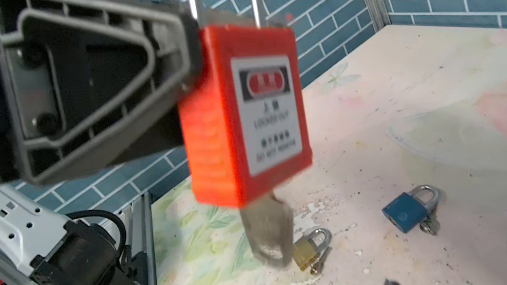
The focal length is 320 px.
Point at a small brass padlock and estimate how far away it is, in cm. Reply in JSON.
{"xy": [308, 248], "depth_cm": 39.1}
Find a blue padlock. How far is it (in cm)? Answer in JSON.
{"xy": [408, 211], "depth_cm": 35.8}
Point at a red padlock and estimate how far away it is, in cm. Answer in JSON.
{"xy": [244, 116], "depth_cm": 8.8}
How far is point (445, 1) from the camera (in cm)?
68.7
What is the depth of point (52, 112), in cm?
11.1
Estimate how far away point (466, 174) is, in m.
0.38
